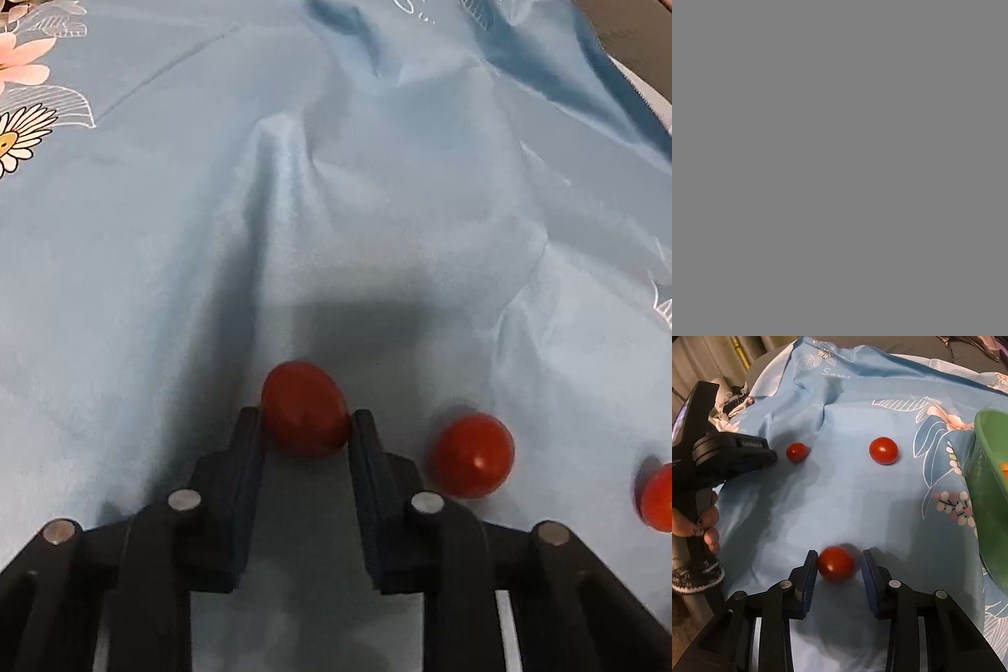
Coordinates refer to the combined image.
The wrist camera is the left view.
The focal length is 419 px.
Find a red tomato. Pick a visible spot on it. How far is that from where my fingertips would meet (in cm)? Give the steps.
Where the fingertips would meet: pixel (310, 427), depth: about 13.1 cm
Red tomato: pixel (304, 407), depth: about 11.4 cm
Ahead = object depth - fingertip depth = 11.4 - 13.1 = -1.7 cm
Right of the fingertips: about -0.2 cm
Down from the fingertips: about -1.0 cm
Distance = sqrt(ahead^2 + right^2 + down^2) = sqrt((-1.7)^2 + (-0.2)^2 + (-1.0)^2) = 2.0 cm
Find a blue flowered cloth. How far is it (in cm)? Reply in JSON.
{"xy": [242, 179], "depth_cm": 13.4}
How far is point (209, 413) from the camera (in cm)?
10.8
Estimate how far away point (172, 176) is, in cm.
16.9
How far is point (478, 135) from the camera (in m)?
0.177
